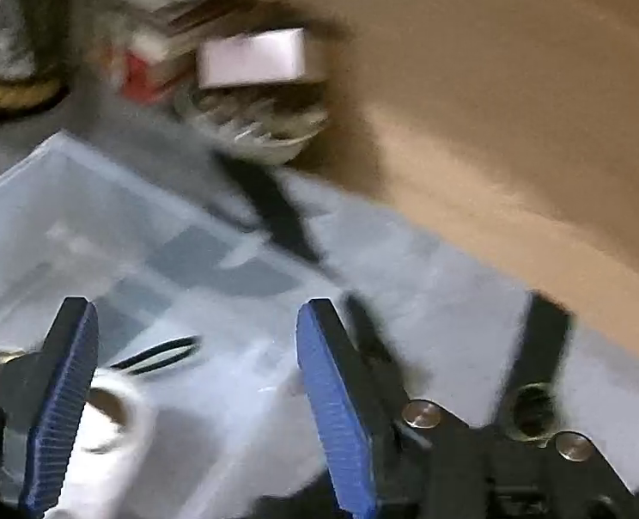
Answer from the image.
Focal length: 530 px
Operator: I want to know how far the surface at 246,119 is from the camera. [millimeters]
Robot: 352 millimeters
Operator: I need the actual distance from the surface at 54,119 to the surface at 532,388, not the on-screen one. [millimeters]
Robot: 355 millimeters
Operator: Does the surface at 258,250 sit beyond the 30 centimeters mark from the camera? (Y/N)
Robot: N
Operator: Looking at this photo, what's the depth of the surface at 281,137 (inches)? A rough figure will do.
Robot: 14 inches
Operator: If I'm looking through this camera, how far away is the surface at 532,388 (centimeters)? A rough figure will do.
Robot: 29 centimeters
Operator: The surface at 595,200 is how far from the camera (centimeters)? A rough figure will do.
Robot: 37 centimeters
